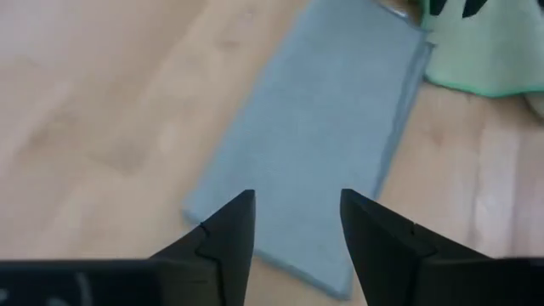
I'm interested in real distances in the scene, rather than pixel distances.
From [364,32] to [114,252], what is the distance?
0.322m

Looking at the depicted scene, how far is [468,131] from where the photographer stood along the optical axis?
0.304 meters

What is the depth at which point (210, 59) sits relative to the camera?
0.256 m

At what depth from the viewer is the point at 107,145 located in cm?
21.3

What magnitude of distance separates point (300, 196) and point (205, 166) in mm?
84

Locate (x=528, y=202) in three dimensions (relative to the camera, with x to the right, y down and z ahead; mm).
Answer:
(275, 51, 295)

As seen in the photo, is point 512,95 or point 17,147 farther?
point 512,95

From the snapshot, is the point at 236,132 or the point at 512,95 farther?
the point at 512,95

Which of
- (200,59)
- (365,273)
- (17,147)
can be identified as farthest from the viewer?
(200,59)

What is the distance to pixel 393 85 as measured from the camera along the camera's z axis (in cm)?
29.8

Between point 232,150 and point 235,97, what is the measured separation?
0.050 metres

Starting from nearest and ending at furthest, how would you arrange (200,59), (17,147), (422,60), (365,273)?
(365,273), (17,147), (200,59), (422,60)

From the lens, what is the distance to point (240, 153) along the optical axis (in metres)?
0.237

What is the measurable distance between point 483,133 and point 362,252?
31.1cm

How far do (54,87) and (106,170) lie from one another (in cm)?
8.1

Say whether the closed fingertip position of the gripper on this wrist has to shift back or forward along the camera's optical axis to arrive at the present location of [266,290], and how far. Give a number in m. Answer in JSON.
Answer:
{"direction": "forward", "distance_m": 0.101}

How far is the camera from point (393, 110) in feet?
0.945

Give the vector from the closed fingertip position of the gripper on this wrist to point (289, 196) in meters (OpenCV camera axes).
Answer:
(0.003, 0.016, 0.126)

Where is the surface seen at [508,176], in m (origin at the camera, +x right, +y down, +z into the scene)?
(0.258, 0.023, 0.299)

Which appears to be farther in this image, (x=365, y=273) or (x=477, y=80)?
(x=477, y=80)

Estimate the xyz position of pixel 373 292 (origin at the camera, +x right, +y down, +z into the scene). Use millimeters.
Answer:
(29, 40, 80)

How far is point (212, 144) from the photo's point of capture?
23.3 centimetres

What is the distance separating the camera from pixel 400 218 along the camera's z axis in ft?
0.259

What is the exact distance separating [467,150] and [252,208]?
11.74 inches

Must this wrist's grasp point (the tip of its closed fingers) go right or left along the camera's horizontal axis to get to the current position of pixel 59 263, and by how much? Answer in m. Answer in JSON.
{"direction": "left", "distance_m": 0.038}

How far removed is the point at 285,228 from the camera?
22.7cm

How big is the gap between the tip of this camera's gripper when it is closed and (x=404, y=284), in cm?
5.1
